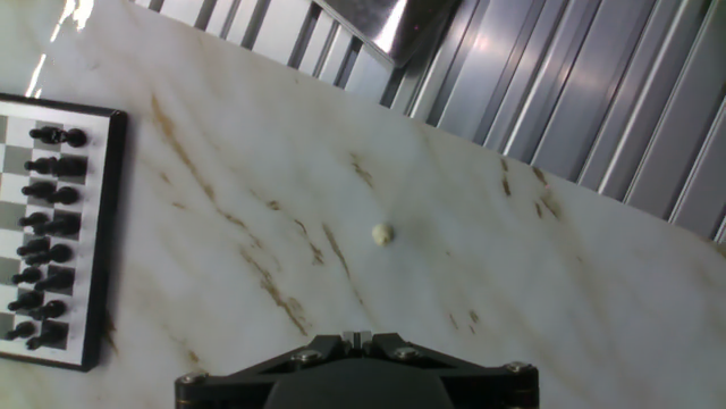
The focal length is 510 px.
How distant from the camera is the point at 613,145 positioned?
40.7 centimetres

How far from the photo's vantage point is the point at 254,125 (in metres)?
0.41

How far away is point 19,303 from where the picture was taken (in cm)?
40.7

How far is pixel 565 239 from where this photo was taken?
0.41 metres

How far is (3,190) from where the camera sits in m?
0.41

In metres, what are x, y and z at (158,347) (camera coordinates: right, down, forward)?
(-0.173, 0.122, 0.427)

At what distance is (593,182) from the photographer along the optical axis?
1.343 ft

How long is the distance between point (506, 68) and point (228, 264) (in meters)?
0.27

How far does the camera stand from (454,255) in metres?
0.41

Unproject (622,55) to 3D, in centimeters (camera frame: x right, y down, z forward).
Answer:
(20.0, -11.3, 40.3)

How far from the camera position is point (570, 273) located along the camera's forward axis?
1.348 feet

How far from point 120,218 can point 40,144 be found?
0.08 m

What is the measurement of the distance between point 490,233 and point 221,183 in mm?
222

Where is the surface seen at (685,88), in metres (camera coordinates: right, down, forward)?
(0.250, -0.087, 0.403)

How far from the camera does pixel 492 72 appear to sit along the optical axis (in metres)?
0.41

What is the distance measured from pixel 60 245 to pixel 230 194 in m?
0.14

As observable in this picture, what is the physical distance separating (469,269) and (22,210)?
0.36 m

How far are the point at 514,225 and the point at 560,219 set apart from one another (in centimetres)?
3.7
